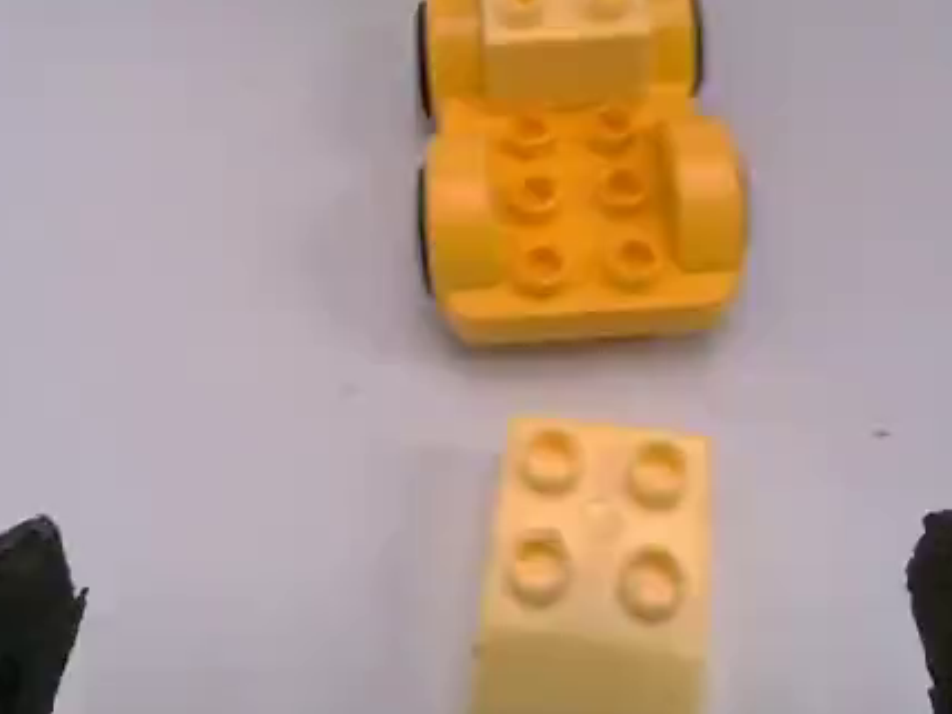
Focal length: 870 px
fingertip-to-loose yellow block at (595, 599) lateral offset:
Right: 1.4 cm.
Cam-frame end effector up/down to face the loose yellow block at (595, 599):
Down.
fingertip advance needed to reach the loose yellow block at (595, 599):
1.9 cm.
